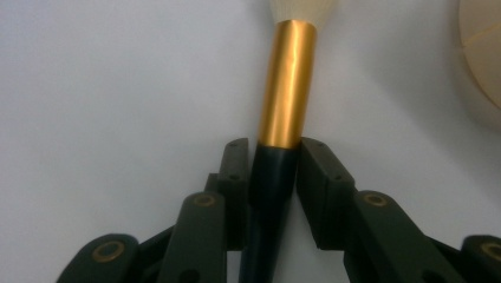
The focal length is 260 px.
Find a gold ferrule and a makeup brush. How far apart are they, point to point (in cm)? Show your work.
Gold ferrule: at (293, 51), depth ≈ 7.7 cm
Makeup brush: at (299, 14), depth ≈ 7.8 cm
Offset across the image ≈ 1.2 cm
Depth offset = 7.8 - 7.7 = 0.1 cm
Total distance = sqrt(offset across the image^2 + depth offset^2) = sqrt(1.2^2 + 0.1^2) = 1.2 cm
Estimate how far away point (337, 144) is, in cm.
10.5
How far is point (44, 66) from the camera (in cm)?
11.3
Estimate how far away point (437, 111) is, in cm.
10.3
